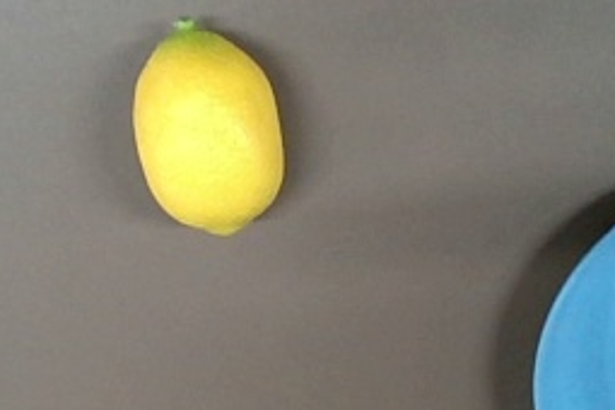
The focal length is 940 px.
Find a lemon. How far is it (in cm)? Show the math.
Position in the image: (203, 112)
Opposite edges: (191, 19), (222, 234)
Size in the image = √((222 − 191)² + (234 − 19)²) = 217 px
True size ≈ 9.3 cm
Distance from the camera = focal length × true size ÷ size in the image = 940 × 9.3 ÷ 217 = 40.3 cm
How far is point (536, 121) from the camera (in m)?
0.44
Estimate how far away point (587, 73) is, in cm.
43.1
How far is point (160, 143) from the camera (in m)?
0.38
